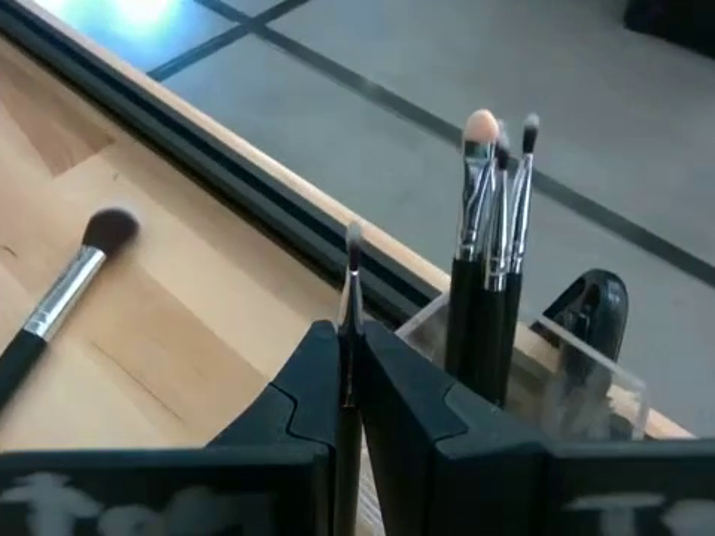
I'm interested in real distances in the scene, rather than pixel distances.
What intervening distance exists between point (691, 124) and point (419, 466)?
2.040 m

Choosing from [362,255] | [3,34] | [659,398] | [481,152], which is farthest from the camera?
[659,398]

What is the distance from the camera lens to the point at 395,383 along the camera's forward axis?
7.7 cm

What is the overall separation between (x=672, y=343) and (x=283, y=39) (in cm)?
154.4

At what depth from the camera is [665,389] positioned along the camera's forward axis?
116.5cm

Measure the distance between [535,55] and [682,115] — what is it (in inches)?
20.80

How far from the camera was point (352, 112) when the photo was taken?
157.5cm

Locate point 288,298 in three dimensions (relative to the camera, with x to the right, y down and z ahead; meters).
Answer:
(-0.032, 0.014, 0.221)

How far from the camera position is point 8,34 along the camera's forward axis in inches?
11.85

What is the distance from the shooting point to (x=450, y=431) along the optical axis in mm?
63

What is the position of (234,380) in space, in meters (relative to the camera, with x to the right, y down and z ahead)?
(-0.051, 0.046, 0.196)

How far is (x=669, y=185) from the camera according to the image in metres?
1.535

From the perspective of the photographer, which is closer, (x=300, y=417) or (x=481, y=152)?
(x=300, y=417)

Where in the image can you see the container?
[581,371]

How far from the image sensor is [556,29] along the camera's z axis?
77.36 inches

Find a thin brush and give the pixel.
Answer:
(352, 276)

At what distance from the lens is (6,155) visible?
0.813 feet

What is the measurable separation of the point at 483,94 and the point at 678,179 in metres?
0.645

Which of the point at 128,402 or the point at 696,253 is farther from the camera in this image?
the point at 696,253
